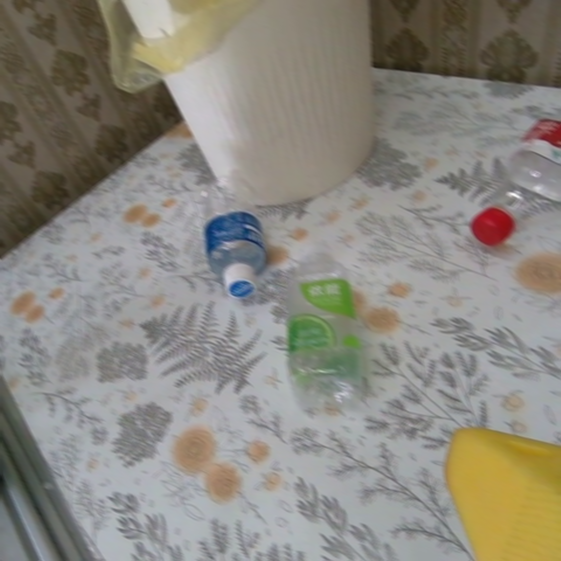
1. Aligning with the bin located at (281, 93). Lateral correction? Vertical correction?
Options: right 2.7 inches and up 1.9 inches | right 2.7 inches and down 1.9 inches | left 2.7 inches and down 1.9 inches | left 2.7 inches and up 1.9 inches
right 2.7 inches and up 1.9 inches
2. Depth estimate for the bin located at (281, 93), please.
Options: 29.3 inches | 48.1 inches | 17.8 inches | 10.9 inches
17.8 inches
